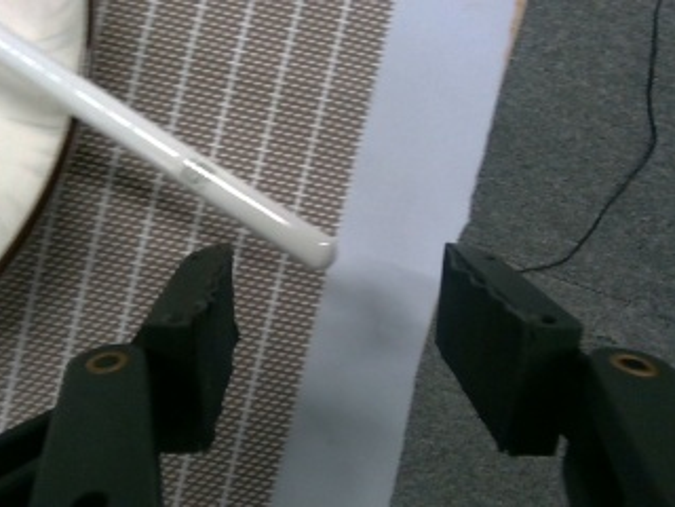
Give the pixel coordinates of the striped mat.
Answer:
(273, 96)

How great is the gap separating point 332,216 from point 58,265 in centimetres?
7.6

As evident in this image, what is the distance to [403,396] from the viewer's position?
0.433 ft

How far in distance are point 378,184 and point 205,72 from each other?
5.6cm

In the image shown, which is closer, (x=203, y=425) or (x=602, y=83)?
(x=203, y=425)

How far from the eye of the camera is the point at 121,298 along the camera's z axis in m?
0.120

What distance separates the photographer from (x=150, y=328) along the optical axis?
0.069m

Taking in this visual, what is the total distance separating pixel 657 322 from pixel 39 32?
99.2 cm

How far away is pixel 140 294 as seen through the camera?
0.397 feet

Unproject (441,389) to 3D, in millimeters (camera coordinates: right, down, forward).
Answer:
(175, 232, 798)

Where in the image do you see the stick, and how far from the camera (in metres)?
(125,125), 0.099 metres

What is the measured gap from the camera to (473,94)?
13.2 centimetres

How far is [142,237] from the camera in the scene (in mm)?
121

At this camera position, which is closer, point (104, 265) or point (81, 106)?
point (81, 106)

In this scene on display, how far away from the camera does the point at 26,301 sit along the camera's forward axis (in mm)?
117

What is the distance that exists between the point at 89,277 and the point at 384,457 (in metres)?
0.096

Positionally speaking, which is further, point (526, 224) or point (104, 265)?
point (526, 224)

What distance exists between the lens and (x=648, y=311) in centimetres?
85.0

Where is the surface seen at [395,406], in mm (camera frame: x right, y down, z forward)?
(16, 43, 132)
